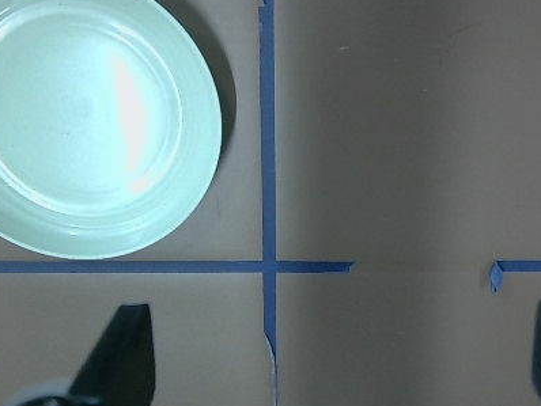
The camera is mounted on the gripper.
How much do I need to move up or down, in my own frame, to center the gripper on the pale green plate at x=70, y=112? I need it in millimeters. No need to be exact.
up: 17
